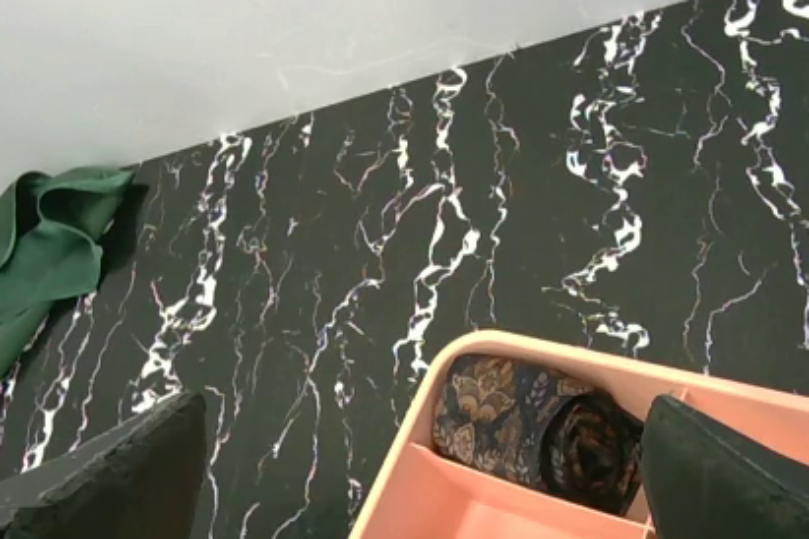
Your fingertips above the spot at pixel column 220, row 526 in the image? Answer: Yes.
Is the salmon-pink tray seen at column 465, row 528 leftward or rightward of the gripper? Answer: Right for the salmon-pink tray seen at column 465, row 528.
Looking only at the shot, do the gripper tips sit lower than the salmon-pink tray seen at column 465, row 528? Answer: No.
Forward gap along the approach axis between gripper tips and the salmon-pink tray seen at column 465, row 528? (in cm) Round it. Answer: About 9 cm along the axis.
